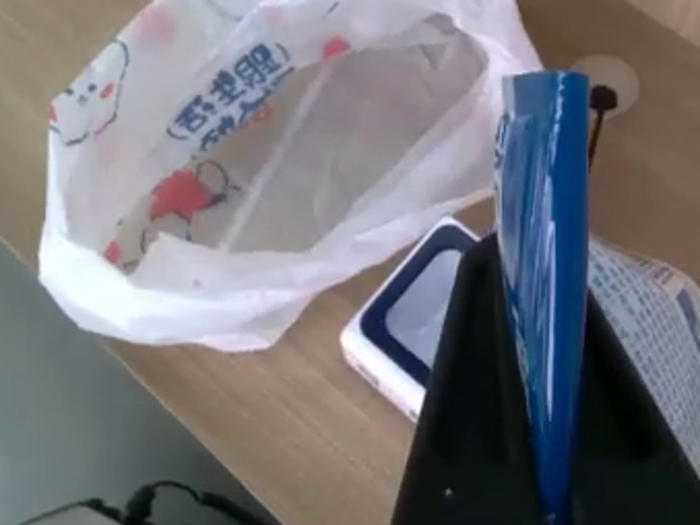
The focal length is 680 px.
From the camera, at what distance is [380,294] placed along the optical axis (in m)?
0.429

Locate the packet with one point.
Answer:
(544, 278)

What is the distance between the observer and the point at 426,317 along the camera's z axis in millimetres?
422

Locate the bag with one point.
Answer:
(273, 133)

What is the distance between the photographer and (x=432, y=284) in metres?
0.429

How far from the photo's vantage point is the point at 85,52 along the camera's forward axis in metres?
0.541

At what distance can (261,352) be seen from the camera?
1.591ft
